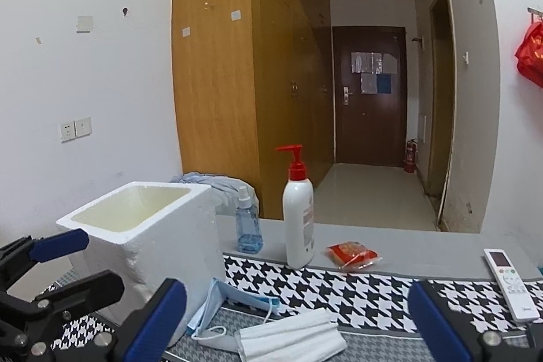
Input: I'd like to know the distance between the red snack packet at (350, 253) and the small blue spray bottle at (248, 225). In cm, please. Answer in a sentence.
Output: The distance from the red snack packet at (350, 253) to the small blue spray bottle at (248, 225) is 18.8 centimeters.
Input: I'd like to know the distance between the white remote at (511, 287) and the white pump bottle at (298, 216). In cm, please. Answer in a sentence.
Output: The distance from the white remote at (511, 287) to the white pump bottle at (298, 216) is 36.7 centimeters.
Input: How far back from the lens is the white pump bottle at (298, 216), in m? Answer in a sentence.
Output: The distance from the camera to the white pump bottle at (298, 216) is 0.408 meters.
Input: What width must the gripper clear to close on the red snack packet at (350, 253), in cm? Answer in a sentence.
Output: The red snack packet at (350, 253) is roughly 7.7 centimeters across.
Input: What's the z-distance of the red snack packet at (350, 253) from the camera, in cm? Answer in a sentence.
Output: The red snack packet at (350, 253) is at a depth of 43.7 centimeters.
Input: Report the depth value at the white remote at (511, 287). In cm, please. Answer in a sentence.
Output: The white remote at (511, 287) is at a depth of 30.7 centimeters.
